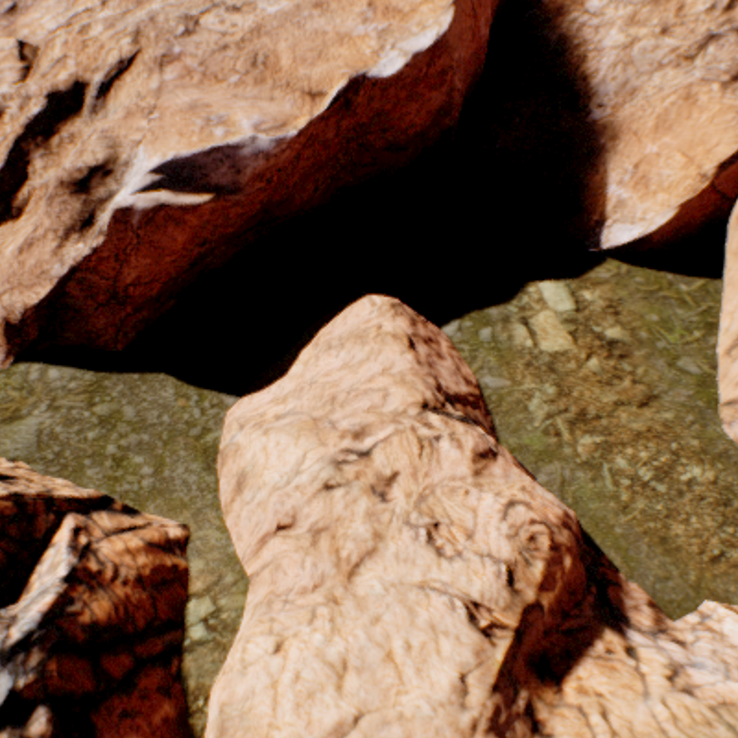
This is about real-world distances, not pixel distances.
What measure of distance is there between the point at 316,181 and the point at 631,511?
19387mm

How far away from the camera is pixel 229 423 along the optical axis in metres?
21.0

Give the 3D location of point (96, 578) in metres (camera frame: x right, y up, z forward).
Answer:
(-6.76, -5.21, 13.82)

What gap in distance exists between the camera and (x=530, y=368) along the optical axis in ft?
79.4

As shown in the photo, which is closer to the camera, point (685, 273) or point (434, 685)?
point (434, 685)

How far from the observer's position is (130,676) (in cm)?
1278

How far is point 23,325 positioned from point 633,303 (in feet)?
83.8

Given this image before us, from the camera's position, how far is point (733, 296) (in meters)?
25.2

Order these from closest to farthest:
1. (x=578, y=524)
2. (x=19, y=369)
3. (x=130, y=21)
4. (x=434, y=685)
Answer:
1. (x=434, y=685)
2. (x=578, y=524)
3. (x=19, y=369)
4. (x=130, y=21)

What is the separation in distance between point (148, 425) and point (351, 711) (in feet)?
41.5

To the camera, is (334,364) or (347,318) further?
(347,318)

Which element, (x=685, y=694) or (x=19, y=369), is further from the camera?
(x=19, y=369)

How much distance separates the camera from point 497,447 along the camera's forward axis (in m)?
18.4

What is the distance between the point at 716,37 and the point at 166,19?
90.9 ft

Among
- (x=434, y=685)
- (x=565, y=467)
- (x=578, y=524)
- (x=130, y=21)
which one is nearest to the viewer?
(x=434, y=685)

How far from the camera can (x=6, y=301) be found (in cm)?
2239

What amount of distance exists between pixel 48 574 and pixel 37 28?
4057cm

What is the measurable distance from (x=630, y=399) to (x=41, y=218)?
78.3ft

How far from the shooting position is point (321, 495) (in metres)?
16.4

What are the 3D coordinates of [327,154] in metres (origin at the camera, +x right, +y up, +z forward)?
(-1.97, 9.52, 27.14)

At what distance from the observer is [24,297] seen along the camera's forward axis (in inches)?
866

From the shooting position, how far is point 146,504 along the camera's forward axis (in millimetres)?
18900

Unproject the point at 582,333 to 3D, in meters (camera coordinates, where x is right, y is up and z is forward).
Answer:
(8.83, 1.39, 25.73)
